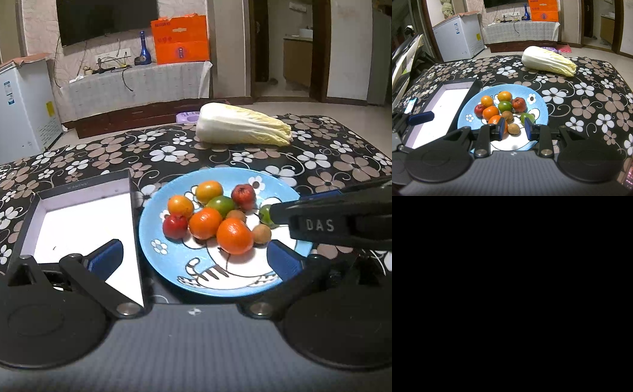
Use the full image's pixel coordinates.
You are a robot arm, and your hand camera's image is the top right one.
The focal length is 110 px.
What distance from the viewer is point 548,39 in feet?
5.037

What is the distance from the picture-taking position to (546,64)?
0.369 meters

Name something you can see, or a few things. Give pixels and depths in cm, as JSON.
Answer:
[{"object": "blue plate", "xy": [539, 96], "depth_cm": 26.1}, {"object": "flowered tablecloth", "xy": [587, 93], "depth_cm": 28.8}]

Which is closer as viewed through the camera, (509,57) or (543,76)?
(543,76)

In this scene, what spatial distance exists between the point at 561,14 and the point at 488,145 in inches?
85.13

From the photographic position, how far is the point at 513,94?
306 millimetres

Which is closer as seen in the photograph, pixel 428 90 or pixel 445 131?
pixel 445 131

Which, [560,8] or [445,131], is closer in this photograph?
[445,131]

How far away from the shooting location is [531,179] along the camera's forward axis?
37 millimetres

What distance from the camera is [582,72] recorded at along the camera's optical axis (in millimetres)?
374

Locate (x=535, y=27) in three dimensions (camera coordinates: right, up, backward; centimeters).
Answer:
(32.0, 97.2, -145.2)

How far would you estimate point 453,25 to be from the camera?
4.781ft

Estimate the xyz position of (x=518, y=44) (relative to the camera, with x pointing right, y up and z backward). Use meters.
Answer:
(0.077, 0.797, -1.717)

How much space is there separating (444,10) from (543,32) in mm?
2205

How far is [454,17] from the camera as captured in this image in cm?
135.0

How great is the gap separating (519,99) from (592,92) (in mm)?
234

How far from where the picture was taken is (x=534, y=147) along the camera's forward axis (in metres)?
0.197

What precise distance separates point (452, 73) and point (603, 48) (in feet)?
8.837
